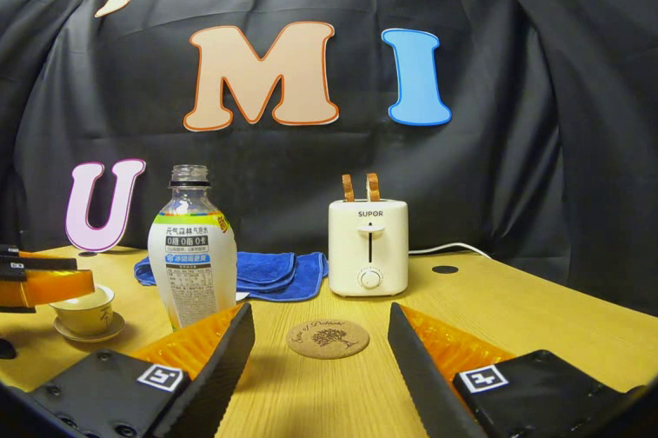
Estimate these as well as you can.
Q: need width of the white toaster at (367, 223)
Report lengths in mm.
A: 122 millimetres.
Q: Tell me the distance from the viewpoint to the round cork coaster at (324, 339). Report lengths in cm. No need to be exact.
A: 28 centimetres.
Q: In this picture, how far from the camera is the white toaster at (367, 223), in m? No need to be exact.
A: 0.41 metres.
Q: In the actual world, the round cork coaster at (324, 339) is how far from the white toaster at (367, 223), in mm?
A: 198 millimetres.
